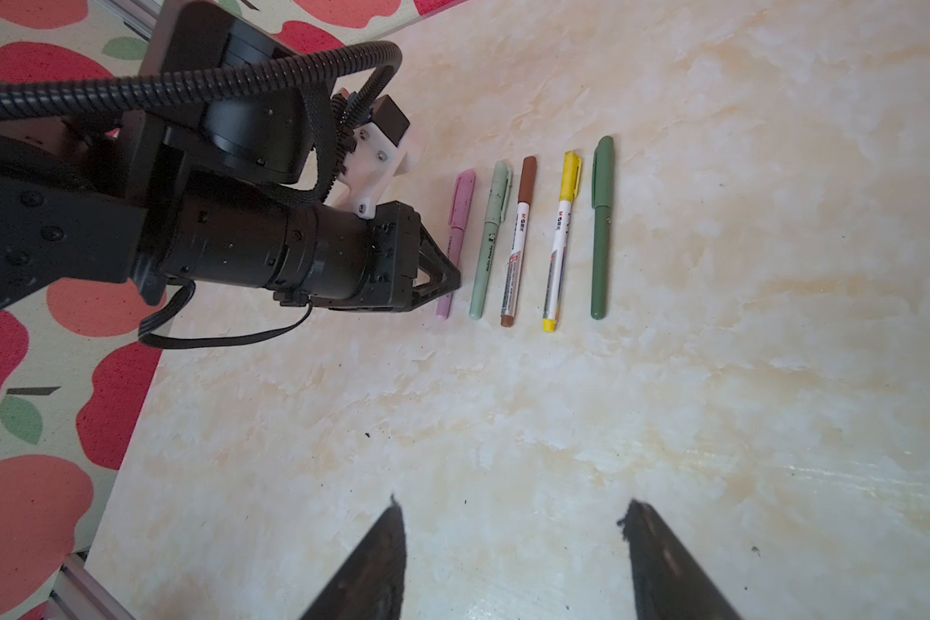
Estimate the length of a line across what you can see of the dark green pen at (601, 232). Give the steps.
Actual size ~ 13.7 cm
Endpoints: (599, 319), (604, 137)
Apparent size = sqrt((604 - 599)**2 + (319 - 137)**2) = 182 px
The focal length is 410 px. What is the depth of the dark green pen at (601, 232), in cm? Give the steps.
Depth = focal length * actual size / apparent size = 410 * 13.7 / 182 = 30.9 cm
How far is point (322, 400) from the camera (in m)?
0.410
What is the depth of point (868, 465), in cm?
20.4
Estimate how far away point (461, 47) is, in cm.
47.3
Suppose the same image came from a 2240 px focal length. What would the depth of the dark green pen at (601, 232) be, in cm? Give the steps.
Depth = focal length * actual size / apparent size = 2240 * 13.7 / 182 = 168.6 cm
